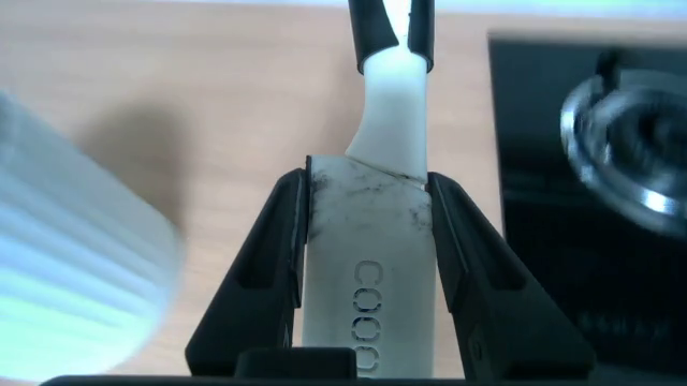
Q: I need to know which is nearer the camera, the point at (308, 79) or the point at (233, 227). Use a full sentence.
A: Of the point at (308, 79) and the point at (233, 227), the lower depth value goes to the point at (233, 227).
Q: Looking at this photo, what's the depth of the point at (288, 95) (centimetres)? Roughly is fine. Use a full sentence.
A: The estimated depth of the point at (288, 95) from the camera is 46 centimetres.
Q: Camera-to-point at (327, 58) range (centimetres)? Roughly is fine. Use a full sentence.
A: The point at (327, 58) is at a depth of 50 centimetres.
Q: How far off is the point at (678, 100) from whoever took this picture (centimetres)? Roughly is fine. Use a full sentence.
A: The point at (678, 100) lies at roughly 38 centimetres from the camera.
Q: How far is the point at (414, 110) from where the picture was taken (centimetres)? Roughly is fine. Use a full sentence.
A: In camera coordinates, the point at (414, 110) has a depth of 13 centimetres.
